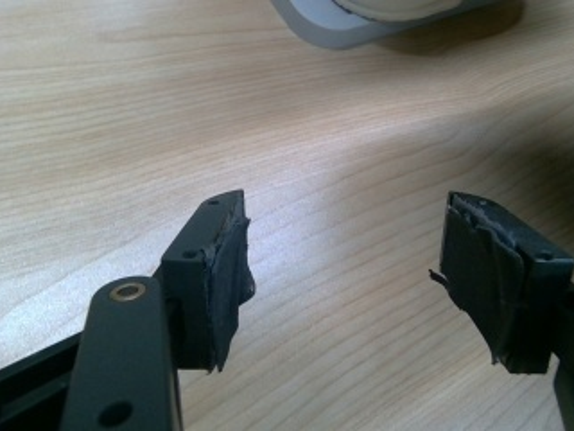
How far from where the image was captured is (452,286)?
9.9cm

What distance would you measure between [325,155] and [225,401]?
0.346 feet

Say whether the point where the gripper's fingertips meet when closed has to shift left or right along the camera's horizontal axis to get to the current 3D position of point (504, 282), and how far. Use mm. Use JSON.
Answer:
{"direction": "right", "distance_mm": 28}

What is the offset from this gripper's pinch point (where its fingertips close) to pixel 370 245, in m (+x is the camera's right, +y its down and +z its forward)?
(0.019, 0.010, 0.050)

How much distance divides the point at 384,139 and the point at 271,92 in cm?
5.8

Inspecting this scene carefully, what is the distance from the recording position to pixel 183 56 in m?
0.18

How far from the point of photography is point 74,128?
15.3cm

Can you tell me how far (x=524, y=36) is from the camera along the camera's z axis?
9.67 inches

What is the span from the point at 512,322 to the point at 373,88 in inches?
5.88

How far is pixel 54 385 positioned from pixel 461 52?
0.25 m

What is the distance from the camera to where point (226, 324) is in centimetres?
8.3

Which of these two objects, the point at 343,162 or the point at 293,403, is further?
the point at 343,162

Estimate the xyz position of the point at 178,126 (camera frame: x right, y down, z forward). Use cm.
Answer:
(-4.4, -3.7, 16.3)

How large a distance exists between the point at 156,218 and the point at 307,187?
0.06 m

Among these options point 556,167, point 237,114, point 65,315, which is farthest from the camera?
point 556,167

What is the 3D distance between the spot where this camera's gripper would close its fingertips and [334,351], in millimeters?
56

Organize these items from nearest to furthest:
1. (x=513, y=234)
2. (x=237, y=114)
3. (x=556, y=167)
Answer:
(x=513, y=234) → (x=237, y=114) → (x=556, y=167)

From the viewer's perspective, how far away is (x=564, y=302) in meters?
0.07

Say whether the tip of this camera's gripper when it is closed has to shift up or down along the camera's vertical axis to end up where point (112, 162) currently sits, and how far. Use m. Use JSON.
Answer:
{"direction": "up", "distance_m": 0.022}

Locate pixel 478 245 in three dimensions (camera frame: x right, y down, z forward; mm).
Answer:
(43, 7, 86)

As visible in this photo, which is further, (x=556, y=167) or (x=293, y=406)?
(x=556, y=167)

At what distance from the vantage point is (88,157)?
15.0cm

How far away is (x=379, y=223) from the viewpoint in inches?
6.52

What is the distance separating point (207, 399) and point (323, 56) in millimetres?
163

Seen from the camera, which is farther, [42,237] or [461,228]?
[42,237]

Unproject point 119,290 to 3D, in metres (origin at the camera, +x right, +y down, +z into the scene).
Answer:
(-0.029, 0.013, 0.070)

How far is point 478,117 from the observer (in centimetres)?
20.5
